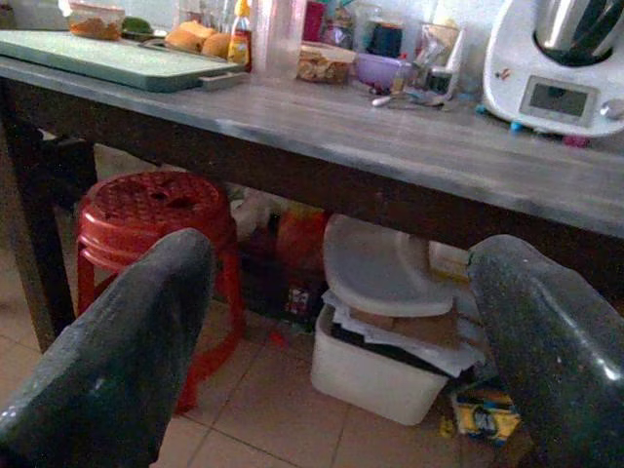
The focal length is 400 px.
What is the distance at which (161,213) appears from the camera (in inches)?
29.13

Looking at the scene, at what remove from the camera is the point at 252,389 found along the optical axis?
3.096 feet

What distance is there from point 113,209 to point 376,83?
0.600 m

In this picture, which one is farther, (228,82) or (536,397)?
(228,82)

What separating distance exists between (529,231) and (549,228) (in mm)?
19

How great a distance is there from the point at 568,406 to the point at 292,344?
105.0 cm

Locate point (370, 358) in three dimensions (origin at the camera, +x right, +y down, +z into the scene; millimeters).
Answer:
(121, 277, 836)

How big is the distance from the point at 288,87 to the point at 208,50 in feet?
0.684

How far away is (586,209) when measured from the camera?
1.323 feet

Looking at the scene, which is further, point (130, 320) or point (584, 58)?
point (584, 58)

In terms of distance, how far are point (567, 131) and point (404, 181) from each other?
0.452m

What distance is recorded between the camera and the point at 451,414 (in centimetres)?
93.7

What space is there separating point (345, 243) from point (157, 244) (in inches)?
36.75

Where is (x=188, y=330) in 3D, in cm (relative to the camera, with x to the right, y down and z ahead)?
(-2.6, 2.1, 8.0)

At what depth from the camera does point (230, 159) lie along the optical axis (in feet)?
1.683

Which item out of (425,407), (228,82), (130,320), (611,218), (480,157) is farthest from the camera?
(425,407)

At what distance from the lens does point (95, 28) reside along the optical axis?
740 millimetres

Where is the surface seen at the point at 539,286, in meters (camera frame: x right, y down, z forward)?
(0.042, 0.011, 0.073)

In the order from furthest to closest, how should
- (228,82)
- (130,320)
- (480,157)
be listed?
(228,82) > (480,157) > (130,320)

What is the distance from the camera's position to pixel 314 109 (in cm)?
59.5

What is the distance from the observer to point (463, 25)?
0.907 metres

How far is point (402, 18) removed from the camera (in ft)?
3.074

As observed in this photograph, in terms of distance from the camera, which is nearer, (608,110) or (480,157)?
(480,157)
